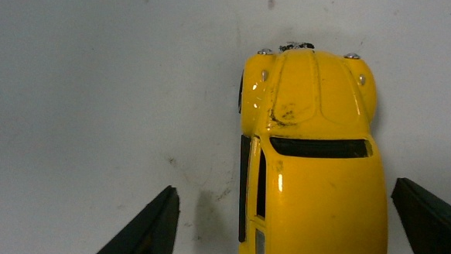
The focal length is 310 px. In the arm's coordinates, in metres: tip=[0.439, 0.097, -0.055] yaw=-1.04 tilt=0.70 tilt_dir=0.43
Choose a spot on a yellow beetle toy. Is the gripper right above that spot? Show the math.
Yellow beetle toy: pixel (313, 187)
Spot straight below the gripper: (271, 189)
Error right in the picture ~ 0.009 m
Error up in the picture ~ 0.002 m
Picture right, in the arm's axes = (cos(yaw), sin(yaw)) = (cos(-1.04), sin(-1.04)) = (0.506, -0.862)
Picture up, in the arm's axes = (-sin(yaw), cos(yaw)) = (0.862, 0.506)
Move = error right * picture right + error up * picture up = 0.009 * (0.506, -0.862) + 0.002 * (0.862, 0.506) = (0.006, -0.007) m
Goal = tip + move = (0.439, 0.097) + (0.006, -0.007) = (0.445, 0.090) m
Length of the move = sqrt(0.006**2 + (-0.007)**2) = 0.009 m
Lined up (within 0.02 m)? 0.009 < 0.02, so yes
